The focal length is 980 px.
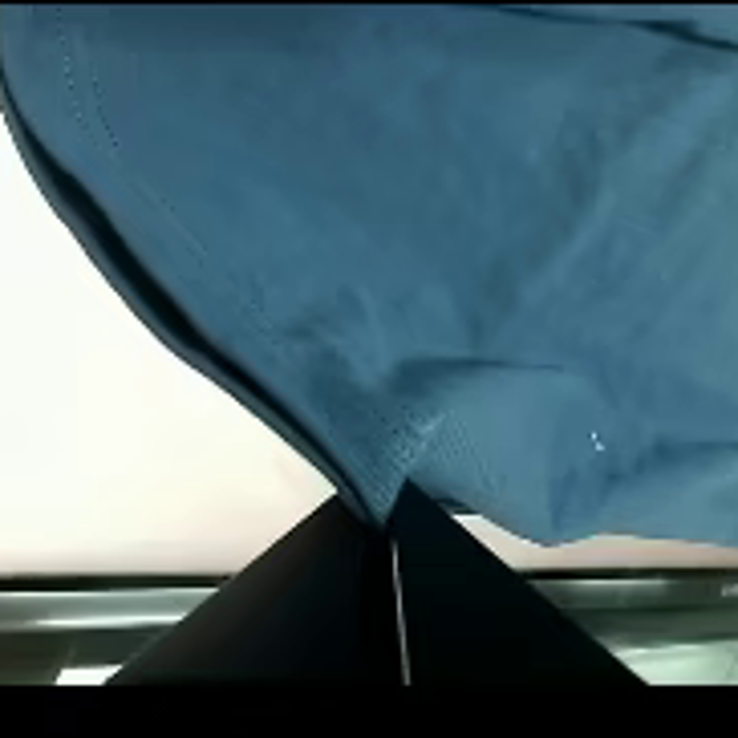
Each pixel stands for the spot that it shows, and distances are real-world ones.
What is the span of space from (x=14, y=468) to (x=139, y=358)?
0.135ft

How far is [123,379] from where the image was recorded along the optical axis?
24.9 centimetres

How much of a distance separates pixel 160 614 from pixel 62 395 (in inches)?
3.05

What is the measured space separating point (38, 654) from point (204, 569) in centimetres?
5.0

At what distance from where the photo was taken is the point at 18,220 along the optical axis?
0.730 ft

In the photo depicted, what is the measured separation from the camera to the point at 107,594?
273mm

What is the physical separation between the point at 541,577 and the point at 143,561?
0.164 metres

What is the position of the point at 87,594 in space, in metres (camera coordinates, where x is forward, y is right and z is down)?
(0.269, -0.078, 0.062)

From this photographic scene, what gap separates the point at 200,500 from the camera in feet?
0.902

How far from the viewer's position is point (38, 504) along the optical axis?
25.1 centimetres

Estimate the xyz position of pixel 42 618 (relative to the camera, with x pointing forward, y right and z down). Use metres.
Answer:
(0.265, -0.089, 0.068)

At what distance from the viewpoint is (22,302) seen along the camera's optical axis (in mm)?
230

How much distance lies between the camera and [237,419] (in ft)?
0.889

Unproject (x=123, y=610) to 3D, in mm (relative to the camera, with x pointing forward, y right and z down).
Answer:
(277, -70, 69)

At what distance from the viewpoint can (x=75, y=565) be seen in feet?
0.866

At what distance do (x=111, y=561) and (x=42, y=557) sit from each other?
19mm

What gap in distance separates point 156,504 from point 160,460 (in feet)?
0.045

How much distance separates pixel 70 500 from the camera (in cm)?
25.5
